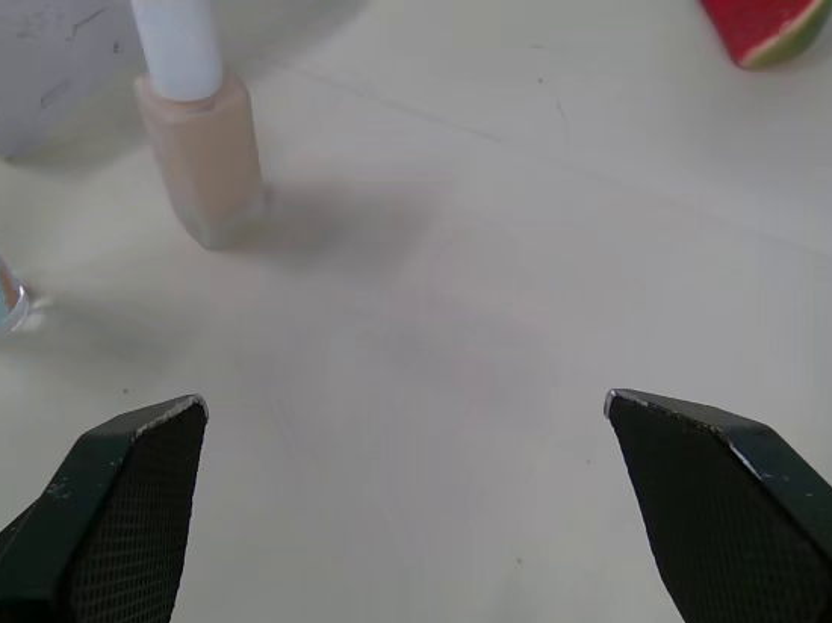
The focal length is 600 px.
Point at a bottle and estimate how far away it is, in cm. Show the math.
Location: (195, 105)
Edge pixels: (148, 132), (249, 99)
Size in pixels = sqrt((249 - 148)^2 + (132 - 99)^2) = 106 px
Physical size: about 3.8 cm
Depth = focal length * physical size / size in pixels = 600 * 3.8 / 106 = 21.5 cm
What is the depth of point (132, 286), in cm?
23.0
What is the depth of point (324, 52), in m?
0.316
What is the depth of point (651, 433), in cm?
8.9
